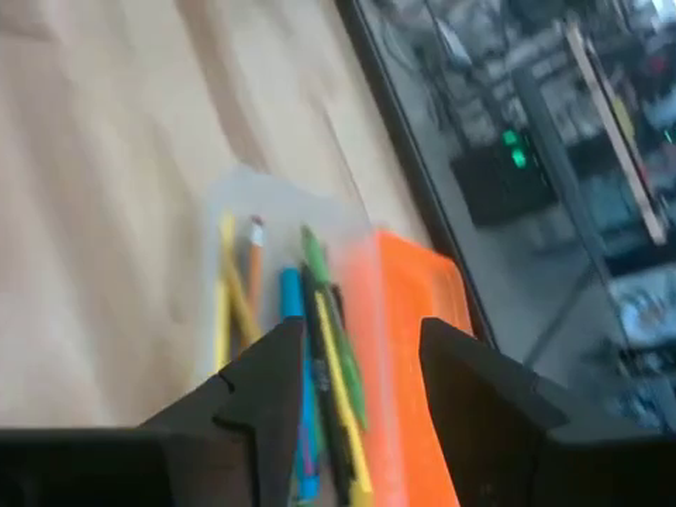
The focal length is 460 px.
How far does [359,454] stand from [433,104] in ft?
9.75

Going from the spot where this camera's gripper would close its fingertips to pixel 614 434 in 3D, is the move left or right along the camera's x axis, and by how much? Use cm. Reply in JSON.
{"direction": "right", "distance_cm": 2.8}

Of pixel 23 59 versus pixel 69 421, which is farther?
pixel 23 59

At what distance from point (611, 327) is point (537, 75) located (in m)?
2.29

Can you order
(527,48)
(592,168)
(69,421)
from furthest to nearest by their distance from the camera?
(527,48) → (592,168) → (69,421)

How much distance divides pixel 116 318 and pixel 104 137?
0.10 meters

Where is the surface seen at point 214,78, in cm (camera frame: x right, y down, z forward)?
(-8.7, -12.3, 32.0)

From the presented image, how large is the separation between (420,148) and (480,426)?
44.5cm

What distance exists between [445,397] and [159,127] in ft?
0.80

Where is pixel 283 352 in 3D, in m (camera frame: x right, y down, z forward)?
(-0.010, 0.018, 0.085)

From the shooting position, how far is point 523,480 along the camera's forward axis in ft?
0.21

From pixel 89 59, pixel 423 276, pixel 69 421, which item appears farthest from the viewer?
pixel 423 276

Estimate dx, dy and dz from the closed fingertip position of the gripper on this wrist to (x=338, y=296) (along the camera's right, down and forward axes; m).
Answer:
(-0.006, 0.010, 0.208)

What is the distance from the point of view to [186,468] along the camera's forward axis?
0.04 m

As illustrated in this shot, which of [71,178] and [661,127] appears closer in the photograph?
[71,178]

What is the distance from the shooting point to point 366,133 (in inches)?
18.00

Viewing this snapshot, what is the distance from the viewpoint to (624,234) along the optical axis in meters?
2.90

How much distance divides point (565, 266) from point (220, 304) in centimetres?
387.5

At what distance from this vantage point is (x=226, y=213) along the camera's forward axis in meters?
0.28

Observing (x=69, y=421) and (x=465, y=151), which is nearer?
(x=69, y=421)

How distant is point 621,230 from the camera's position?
113.63 inches

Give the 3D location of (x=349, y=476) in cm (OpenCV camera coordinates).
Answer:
(0.7, 12.8, 26.0)

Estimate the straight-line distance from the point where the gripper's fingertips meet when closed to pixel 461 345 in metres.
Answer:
0.03

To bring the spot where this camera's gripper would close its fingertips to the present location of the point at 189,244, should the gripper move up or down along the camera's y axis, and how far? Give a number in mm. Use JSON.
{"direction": "up", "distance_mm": 25}

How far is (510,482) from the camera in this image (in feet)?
0.22

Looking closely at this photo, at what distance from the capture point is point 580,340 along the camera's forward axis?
3527mm

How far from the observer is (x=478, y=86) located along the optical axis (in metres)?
3.10
